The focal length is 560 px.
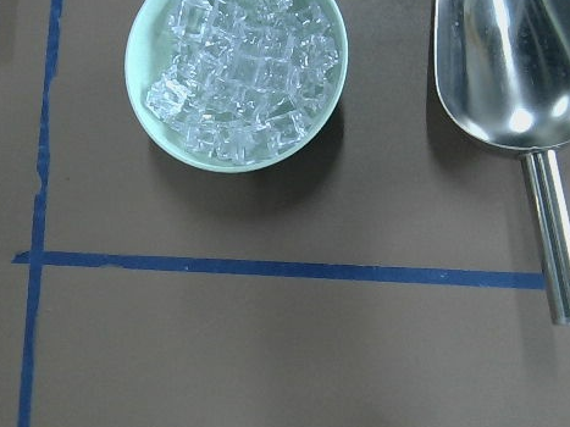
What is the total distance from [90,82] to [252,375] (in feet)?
0.775

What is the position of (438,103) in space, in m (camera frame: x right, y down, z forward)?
(0.101, -0.072, 0.367)

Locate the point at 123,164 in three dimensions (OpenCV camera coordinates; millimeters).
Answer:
(-114, -35, 399)

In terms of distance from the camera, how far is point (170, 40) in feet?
1.174

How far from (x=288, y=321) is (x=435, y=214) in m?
0.118

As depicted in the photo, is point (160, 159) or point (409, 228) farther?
point (160, 159)

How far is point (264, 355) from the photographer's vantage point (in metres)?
0.376

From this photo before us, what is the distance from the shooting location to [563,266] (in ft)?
0.979

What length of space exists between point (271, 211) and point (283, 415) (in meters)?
0.134

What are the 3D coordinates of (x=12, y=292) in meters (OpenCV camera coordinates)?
(-0.196, 0.057, 0.408)

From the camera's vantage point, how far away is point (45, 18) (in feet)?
1.361

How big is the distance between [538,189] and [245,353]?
20.8cm

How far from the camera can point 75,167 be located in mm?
405

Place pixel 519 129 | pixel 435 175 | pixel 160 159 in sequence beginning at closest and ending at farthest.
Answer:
pixel 519 129 → pixel 435 175 → pixel 160 159

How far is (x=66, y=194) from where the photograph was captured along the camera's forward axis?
15.95 inches

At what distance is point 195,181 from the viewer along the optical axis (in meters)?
0.390

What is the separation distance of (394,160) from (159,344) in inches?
7.95

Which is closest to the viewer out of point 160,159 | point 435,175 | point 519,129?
point 519,129

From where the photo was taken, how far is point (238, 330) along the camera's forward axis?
0.380 m

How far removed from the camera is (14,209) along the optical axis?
1.350 feet

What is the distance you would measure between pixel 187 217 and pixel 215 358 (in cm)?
9.7

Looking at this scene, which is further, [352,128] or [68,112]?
[68,112]

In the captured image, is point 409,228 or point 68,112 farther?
point 68,112
